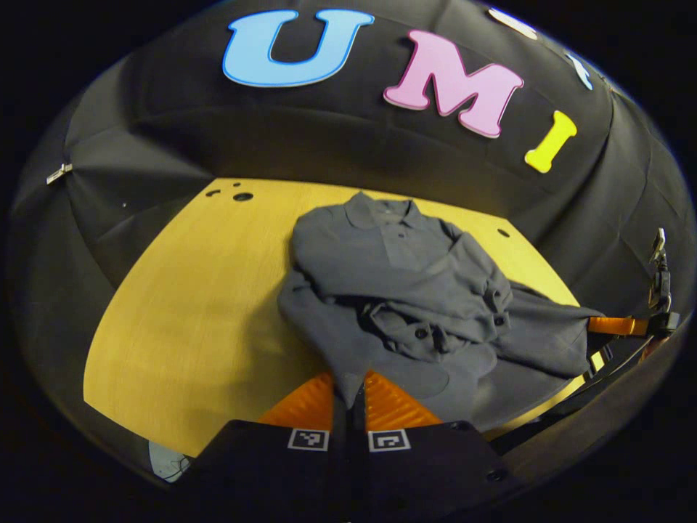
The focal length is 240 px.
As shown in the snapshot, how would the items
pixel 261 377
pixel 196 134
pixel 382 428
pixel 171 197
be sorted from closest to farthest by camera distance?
pixel 382 428, pixel 261 377, pixel 196 134, pixel 171 197

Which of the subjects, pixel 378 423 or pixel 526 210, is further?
pixel 526 210

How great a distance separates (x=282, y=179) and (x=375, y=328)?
0.563 metres

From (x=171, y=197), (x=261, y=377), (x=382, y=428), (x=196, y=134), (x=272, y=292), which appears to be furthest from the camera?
(x=171, y=197)

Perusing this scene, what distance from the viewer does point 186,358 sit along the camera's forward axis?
0.731 feet

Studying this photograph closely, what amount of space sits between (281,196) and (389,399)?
60.6 centimetres

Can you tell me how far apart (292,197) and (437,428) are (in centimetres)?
63.0

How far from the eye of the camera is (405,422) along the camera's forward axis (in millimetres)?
77

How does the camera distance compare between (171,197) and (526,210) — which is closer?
(171,197)

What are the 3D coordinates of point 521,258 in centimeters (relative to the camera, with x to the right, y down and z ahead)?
(55.2, -1.7, 59.3)

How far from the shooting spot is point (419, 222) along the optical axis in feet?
1.715

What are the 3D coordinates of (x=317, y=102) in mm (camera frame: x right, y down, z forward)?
(-71, -412, 408)

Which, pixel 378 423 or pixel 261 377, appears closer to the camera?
pixel 378 423

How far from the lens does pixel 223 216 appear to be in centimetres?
48.8

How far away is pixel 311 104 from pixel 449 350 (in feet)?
1.923

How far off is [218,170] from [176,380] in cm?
61.3

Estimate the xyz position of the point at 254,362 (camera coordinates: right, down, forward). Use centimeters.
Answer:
(-11.7, 14.1, 24.5)

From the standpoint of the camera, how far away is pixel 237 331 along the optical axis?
276 mm

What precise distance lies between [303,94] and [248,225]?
364 mm

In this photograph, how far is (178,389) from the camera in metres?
0.183

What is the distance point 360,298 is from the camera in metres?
0.274

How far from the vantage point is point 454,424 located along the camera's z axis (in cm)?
6.5

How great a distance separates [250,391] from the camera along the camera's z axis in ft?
0.697
